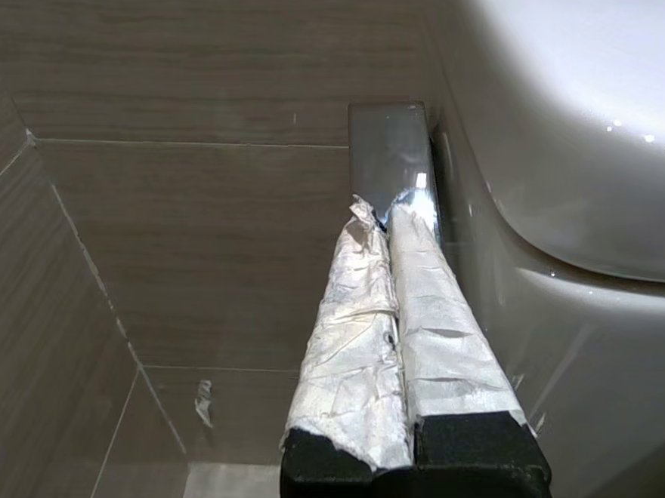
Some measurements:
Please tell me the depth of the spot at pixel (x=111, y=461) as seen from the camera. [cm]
Approx. 56.0 centimeters
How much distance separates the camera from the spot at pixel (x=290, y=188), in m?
Approx. 0.397 meters
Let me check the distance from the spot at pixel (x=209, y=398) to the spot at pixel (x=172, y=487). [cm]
Approx. 23.2 centimeters
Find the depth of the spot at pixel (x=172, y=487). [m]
Approx. 0.751 meters
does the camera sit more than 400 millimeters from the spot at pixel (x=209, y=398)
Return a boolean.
True
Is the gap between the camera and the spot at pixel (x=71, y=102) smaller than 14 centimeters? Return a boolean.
False
